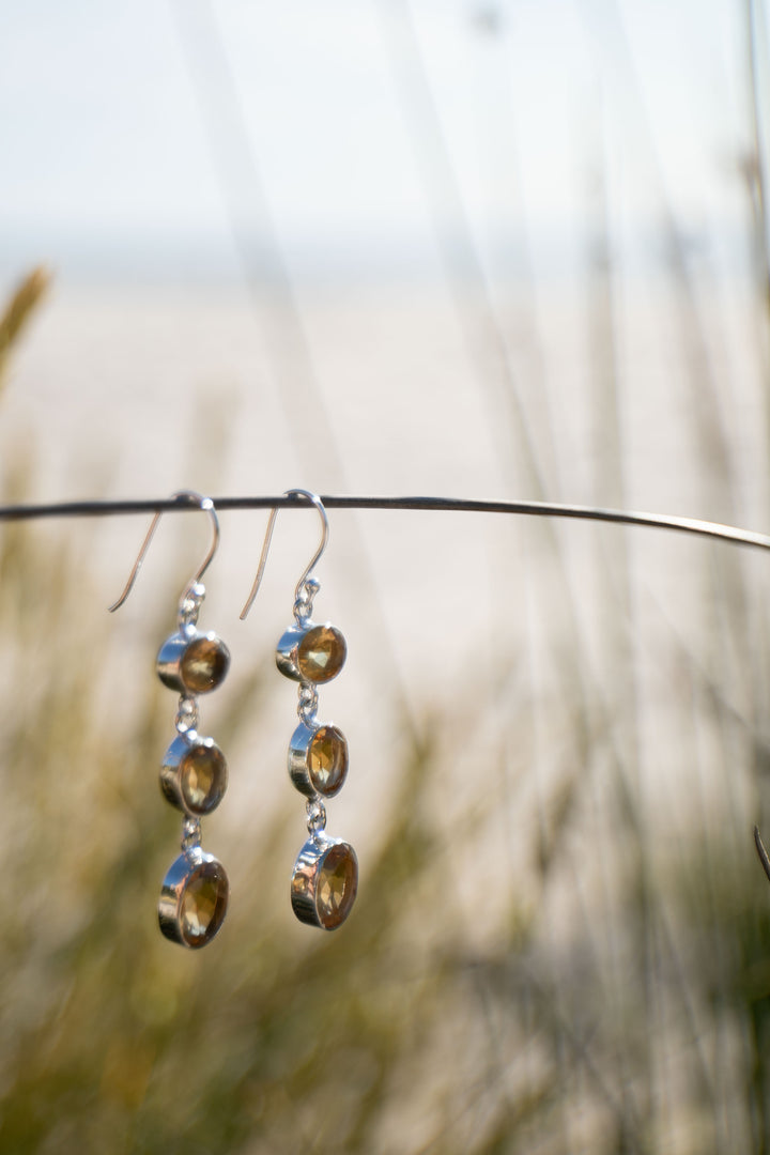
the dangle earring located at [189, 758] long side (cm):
4.3
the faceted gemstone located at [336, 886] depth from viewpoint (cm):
17.0
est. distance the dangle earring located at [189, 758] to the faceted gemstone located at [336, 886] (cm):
2.1
